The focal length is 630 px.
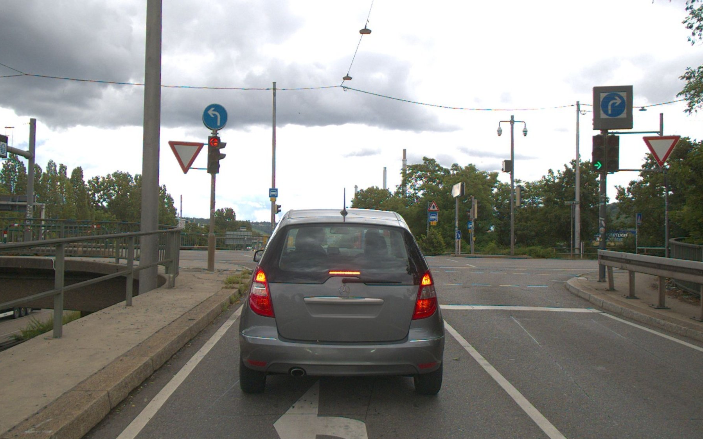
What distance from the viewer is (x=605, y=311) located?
10979 mm

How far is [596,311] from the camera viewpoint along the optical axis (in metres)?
11.1

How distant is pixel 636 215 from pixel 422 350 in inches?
1669

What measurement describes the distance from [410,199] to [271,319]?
224 ft

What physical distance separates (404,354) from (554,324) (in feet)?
16.6

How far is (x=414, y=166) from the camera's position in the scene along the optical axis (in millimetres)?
74481

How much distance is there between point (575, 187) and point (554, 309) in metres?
41.6

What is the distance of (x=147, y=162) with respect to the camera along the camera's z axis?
11.4 meters

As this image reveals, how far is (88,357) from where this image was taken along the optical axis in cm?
583

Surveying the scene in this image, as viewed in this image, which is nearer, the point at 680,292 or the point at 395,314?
the point at 395,314

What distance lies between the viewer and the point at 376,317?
16.5ft

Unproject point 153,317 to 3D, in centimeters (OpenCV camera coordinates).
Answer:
(-254, 119, 810)

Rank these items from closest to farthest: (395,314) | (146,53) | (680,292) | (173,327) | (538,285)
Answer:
1. (395,314)
2. (173,327)
3. (146,53)
4. (680,292)
5. (538,285)

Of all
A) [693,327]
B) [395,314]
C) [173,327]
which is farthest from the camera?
[693,327]

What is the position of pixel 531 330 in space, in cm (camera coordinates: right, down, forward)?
(249, 145, 873)

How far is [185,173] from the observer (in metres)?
14.7

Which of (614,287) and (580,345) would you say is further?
(614,287)

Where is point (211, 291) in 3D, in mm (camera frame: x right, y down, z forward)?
(-2477, 1218, 11213)

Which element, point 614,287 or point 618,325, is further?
point 614,287

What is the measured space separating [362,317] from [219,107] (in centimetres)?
1122

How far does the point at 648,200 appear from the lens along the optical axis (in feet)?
173

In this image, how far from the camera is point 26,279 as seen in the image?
17.7 meters

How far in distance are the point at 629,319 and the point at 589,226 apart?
4146 cm
